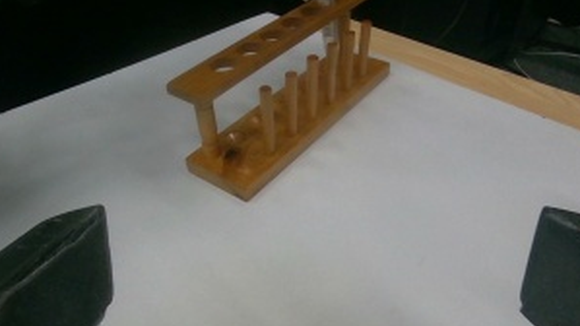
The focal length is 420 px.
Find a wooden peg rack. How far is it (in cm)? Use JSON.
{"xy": [247, 154], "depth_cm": 35.1}
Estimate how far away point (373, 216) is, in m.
0.312
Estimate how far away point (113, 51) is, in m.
0.743
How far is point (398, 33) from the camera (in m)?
1.508
